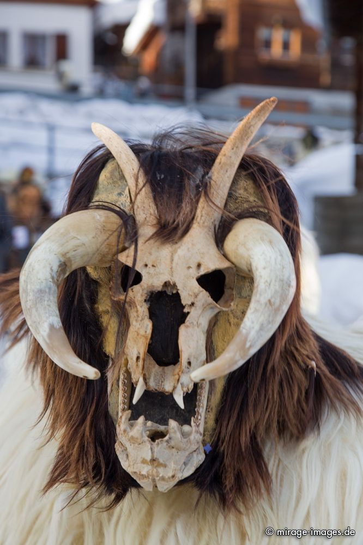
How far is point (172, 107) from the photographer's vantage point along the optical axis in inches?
283

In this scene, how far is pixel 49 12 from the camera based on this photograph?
69.7 feet

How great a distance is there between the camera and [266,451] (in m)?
1.77

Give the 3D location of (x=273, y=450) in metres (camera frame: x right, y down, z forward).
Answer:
(0.24, 0.47, 1.78)

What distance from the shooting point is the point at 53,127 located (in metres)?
6.77

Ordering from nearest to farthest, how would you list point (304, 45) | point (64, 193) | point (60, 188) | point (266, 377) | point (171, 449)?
point (171, 449), point (266, 377), point (64, 193), point (60, 188), point (304, 45)

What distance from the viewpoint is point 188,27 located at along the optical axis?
60.8 feet

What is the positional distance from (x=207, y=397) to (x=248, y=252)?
14.6 inches

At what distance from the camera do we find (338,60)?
21672mm

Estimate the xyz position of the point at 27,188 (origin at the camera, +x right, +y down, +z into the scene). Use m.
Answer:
(-1.26, -0.69, 5.55)

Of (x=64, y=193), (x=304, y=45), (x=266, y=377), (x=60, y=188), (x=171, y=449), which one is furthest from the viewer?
(x=304, y=45)

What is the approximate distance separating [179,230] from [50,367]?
499 millimetres

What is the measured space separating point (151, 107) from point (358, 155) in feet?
7.67

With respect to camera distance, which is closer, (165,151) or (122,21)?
(165,151)

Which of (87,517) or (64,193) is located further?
(64,193)

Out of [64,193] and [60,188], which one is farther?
[60,188]

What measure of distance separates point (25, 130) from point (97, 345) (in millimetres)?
6033

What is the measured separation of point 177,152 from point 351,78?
21.1 metres

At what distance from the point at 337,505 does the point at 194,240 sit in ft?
2.60

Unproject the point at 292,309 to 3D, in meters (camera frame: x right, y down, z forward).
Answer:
(0.27, 0.09, 1.64)

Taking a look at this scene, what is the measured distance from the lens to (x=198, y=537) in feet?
5.61

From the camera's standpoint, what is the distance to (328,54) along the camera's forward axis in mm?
21344

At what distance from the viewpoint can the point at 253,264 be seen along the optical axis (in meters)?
1.42
